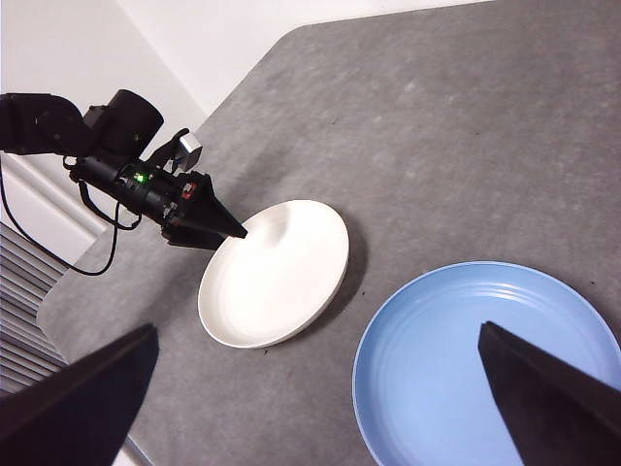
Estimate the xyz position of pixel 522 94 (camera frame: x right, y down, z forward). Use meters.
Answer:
(0.241, -0.162, 0.519)

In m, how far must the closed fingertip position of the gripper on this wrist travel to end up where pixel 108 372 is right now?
0.05

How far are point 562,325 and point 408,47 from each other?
514mm

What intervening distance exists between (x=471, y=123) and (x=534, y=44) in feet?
0.49

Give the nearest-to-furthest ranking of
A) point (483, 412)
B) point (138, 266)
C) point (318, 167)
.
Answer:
point (483, 412)
point (318, 167)
point (138, 266)

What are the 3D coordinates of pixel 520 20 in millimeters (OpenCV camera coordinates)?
(279, -291, 607)

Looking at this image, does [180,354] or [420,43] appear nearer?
[180,354]

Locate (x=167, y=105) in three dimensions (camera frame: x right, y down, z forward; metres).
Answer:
(-0.489, -0.410, 1.424)

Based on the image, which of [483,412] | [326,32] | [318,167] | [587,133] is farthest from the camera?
[326,32]

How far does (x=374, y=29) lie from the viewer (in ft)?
2.57

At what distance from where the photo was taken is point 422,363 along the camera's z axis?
373mm

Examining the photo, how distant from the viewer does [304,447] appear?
38.4 centimetres

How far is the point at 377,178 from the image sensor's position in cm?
54.8

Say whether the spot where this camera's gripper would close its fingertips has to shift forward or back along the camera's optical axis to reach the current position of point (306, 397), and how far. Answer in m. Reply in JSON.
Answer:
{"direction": "forward", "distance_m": 0.287}

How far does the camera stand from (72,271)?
2.468 ft

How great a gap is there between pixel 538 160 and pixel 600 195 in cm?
7.3

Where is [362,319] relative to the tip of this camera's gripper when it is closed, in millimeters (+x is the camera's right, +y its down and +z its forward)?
(43, 58, 310)

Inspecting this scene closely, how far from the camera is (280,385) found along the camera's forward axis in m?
0.43

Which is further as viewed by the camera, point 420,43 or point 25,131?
point 420,43

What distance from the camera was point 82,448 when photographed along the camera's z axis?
90mm

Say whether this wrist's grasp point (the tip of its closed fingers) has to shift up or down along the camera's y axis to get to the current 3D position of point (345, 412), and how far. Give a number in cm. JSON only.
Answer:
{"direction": "down", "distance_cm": 12.9}

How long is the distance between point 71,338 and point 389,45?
671 mm

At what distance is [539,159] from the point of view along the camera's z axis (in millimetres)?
454

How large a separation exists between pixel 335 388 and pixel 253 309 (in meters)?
0.14

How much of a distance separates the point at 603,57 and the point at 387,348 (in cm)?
41.3

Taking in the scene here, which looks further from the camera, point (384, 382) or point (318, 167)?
point (318, 167)

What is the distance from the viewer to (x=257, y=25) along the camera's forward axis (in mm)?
1026
